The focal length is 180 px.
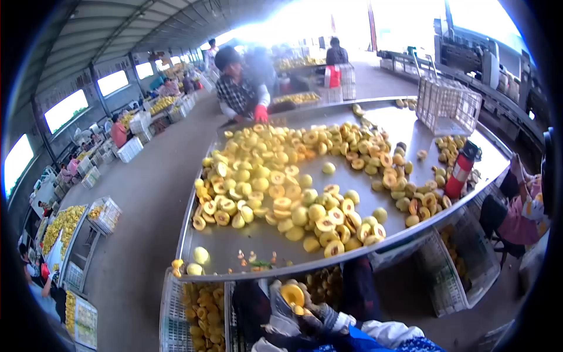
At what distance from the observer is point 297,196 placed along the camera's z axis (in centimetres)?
70.1

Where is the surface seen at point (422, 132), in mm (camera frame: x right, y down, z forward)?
(1099, -319, 1055)

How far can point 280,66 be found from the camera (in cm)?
299.6

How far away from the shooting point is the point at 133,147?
2.556 meters

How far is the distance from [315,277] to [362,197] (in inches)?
14.72

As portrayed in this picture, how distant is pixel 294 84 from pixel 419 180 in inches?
112.35

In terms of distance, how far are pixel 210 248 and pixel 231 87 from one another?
125.2 cm

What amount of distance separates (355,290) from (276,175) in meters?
0.551

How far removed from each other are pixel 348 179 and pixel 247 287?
596mm

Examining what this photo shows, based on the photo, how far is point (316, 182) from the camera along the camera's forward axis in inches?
31.03

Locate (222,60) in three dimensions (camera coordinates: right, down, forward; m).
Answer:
(-0.424, -0.811, 1.074)

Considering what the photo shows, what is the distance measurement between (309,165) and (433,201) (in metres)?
0.599

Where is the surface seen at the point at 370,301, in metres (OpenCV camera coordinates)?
(0.266, 0.378, 0.385)

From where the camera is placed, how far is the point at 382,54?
415.6 centimetres

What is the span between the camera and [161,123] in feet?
10.536

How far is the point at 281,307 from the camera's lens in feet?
1.059

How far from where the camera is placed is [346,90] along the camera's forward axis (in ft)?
7.644

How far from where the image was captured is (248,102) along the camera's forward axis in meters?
1.548
